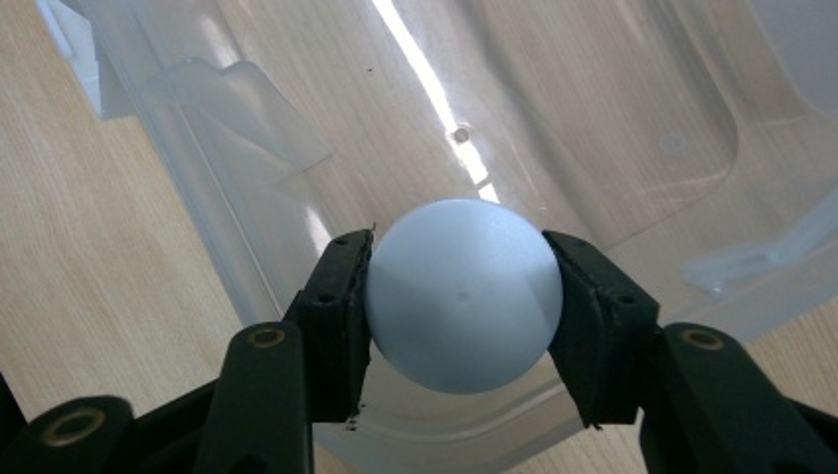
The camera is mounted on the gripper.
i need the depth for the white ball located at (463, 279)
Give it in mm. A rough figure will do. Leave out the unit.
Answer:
84
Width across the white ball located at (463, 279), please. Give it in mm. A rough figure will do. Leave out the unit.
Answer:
39
